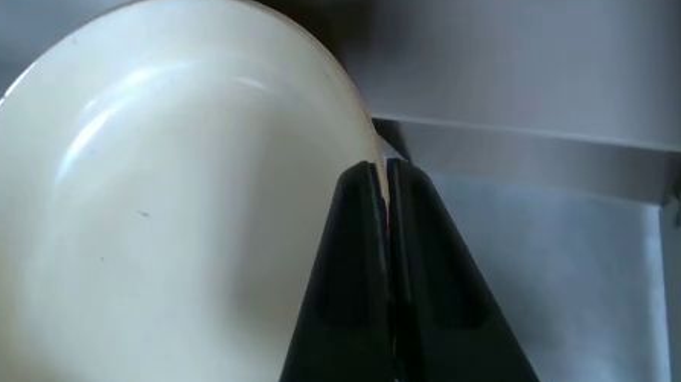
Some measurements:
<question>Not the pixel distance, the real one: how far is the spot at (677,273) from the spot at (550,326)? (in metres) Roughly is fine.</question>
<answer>Approx. 0.26 m</answer>
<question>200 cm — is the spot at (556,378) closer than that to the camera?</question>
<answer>Yes</answer>
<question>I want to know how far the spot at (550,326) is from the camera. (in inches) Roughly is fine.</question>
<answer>Approx. 34 in</answer>
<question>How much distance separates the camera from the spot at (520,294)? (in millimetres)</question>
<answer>Approx. 880 mm</answer>
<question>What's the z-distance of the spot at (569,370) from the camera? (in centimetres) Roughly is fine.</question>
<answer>Approx. 83 cm</answer>
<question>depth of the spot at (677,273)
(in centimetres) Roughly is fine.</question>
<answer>Approx. 64 cm</answer>
